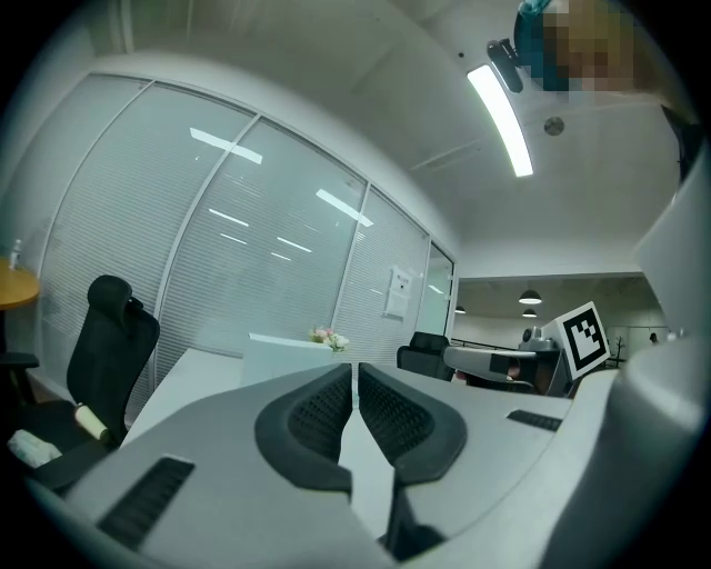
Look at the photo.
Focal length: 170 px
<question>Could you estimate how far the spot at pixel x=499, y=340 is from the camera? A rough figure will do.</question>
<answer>4.6 m</answer>
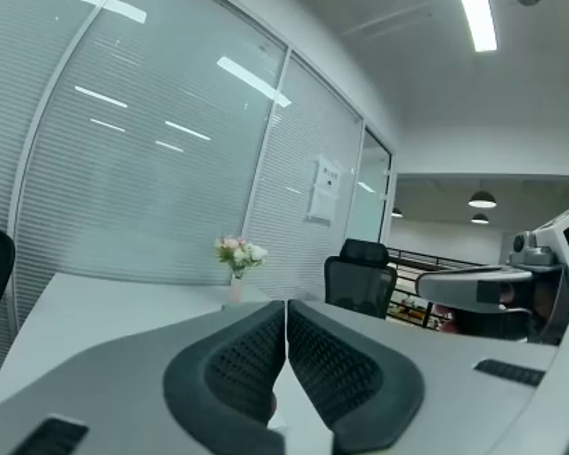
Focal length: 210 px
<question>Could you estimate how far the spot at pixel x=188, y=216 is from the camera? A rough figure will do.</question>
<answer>1.1 m</answer>
